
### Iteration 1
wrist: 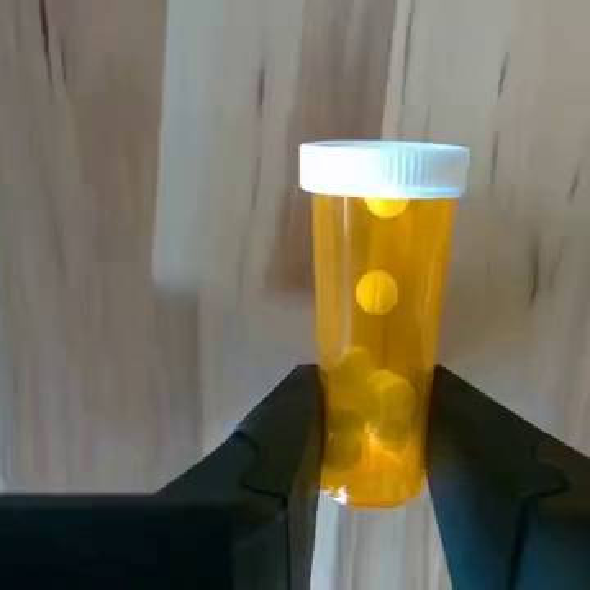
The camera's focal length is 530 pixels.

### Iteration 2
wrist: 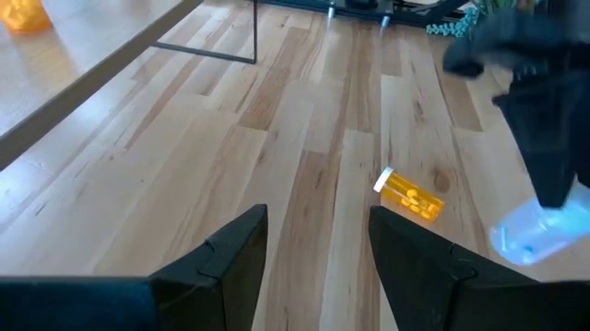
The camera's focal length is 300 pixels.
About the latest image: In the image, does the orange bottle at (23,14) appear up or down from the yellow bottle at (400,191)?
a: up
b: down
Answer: a
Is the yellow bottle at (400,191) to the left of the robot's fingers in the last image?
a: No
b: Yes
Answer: a
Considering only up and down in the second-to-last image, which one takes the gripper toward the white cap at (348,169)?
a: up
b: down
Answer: a
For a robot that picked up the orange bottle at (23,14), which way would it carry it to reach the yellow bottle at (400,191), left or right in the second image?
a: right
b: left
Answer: a
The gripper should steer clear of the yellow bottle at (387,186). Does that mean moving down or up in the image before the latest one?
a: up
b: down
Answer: b
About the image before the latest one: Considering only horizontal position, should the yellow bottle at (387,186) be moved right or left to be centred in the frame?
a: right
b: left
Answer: b
